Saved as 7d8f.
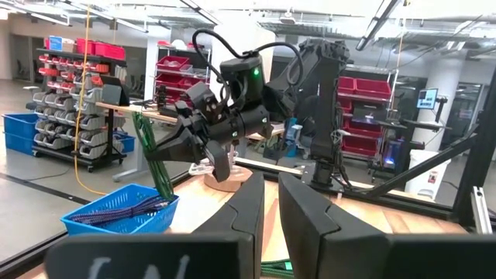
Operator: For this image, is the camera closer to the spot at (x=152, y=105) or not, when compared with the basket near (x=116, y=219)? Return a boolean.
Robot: false
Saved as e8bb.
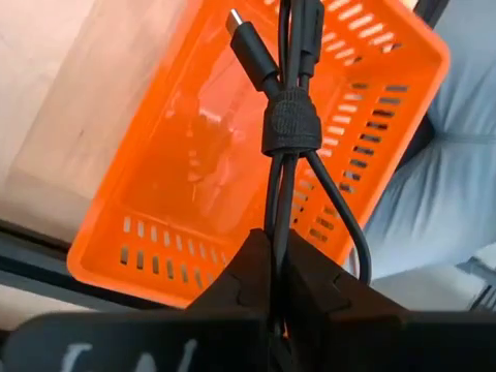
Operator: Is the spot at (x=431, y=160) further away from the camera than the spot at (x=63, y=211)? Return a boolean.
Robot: true
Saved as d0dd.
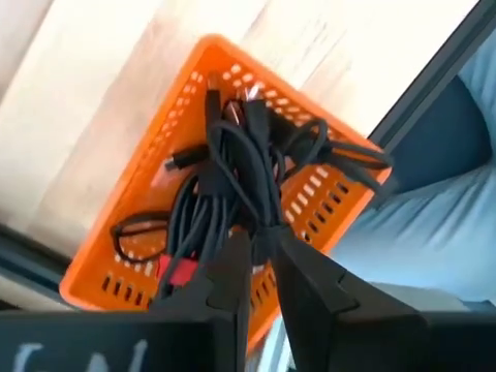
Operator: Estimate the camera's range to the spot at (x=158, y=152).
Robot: about 0.19m
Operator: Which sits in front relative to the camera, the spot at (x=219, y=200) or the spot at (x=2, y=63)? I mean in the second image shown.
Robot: the spot at (x=2, y=63)
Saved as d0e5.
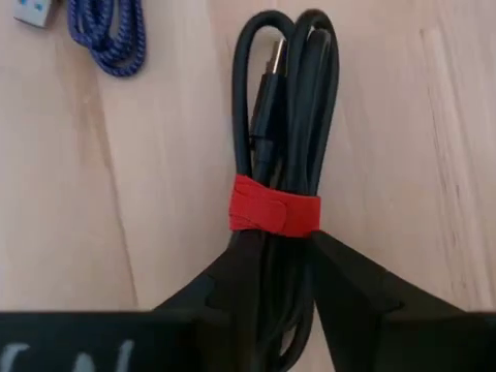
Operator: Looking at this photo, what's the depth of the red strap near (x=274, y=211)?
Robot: about 0.11m
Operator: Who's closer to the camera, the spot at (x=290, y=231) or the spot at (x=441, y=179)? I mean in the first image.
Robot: the spot at (x=290, y=231)
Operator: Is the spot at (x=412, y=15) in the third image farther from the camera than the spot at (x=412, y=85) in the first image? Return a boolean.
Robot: false
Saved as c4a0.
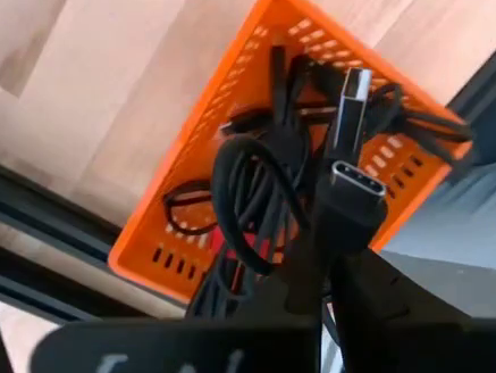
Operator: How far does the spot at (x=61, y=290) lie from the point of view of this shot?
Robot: about 0.25m
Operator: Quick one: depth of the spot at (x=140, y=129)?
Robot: about 0.22m
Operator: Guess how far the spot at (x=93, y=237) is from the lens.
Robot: about 0.23m
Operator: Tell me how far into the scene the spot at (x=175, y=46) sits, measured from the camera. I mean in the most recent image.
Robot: about 0.20m
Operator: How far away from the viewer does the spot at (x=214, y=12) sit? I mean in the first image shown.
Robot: about 4.63m
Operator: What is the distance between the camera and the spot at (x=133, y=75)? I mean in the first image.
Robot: about 4.94m
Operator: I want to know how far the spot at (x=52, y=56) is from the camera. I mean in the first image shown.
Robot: about 2.92m
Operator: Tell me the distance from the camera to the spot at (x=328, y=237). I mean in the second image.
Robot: about 0.17m
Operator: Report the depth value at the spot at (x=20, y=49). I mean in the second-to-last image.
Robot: about 0.13m
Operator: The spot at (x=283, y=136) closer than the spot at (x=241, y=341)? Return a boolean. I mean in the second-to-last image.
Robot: false
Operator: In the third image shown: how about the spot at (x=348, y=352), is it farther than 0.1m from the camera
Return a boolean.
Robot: false
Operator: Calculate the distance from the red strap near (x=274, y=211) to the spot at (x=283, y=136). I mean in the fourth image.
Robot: about 0.03m
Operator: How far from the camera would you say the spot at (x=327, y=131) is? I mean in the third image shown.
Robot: about 0.17m
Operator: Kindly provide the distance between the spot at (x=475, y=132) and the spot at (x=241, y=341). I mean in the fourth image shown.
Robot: about 0.13m
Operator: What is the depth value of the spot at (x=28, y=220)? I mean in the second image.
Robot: about 0.16m
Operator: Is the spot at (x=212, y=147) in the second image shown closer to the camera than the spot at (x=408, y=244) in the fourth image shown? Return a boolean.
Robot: false
